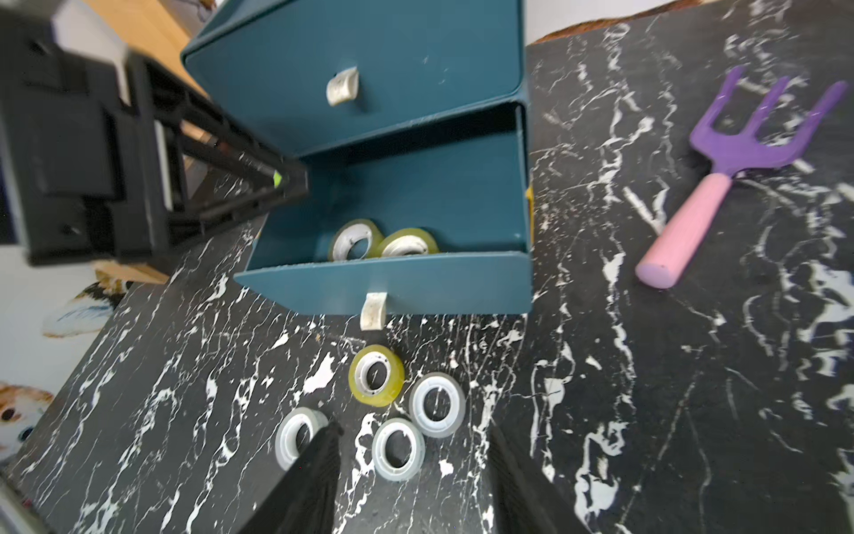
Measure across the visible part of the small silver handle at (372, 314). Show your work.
Real span: about 2.3 cm
Opposite edges: (372, 330), (373, 292)
Span in the image = sqrt((373 - 372)^2 + (330 - 292)^2) = 38 px
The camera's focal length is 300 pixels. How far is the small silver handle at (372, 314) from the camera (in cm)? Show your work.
Depth = focal length * real span / span in the image = 300 * 2.3 / 38 = 18.2 cm
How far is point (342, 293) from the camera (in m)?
0.222
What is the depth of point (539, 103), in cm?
37.3
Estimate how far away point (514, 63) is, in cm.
15.0
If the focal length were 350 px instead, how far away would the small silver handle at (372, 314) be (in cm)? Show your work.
Depth = focal length * real span / span in the image = 350 * 2.3 / 38 = 21.2 cm
